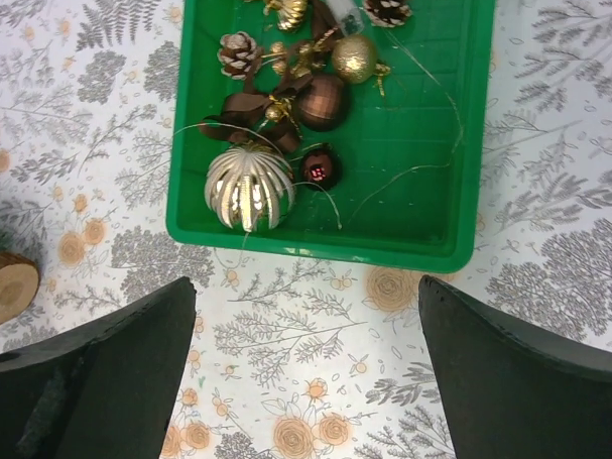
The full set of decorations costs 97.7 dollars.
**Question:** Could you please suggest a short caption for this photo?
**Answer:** Festive ornaments in a tray

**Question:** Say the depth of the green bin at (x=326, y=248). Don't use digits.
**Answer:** Twenty-nine centimetres.

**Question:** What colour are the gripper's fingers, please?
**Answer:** Black

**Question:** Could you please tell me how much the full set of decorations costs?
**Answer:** The full set of decorations costs 97.7 dollars.

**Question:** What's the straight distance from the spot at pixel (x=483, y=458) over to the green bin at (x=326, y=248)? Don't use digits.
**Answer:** Twenty-one centimetres.

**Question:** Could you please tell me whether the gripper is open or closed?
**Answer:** Open

